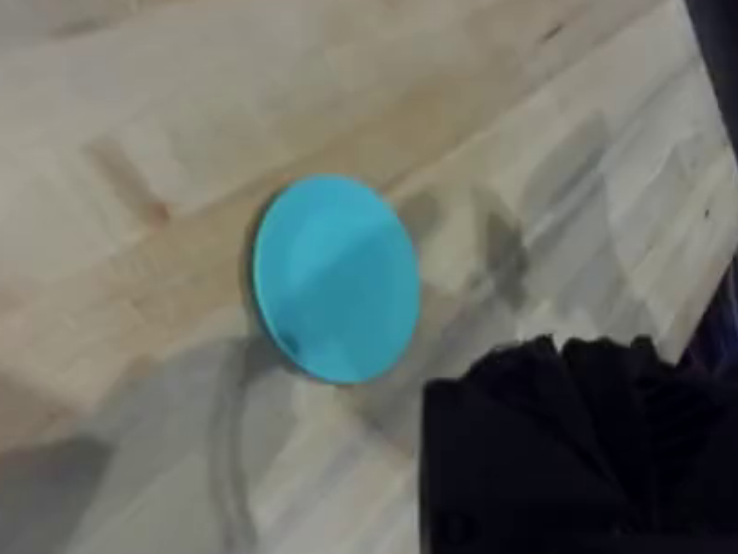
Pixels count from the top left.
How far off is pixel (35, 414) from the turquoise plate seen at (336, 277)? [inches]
6.3
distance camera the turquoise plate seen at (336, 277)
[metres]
0.363
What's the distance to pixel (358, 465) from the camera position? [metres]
0.358
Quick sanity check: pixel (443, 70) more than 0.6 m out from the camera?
No
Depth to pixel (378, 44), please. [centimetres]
42.3
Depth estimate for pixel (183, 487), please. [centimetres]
29.2
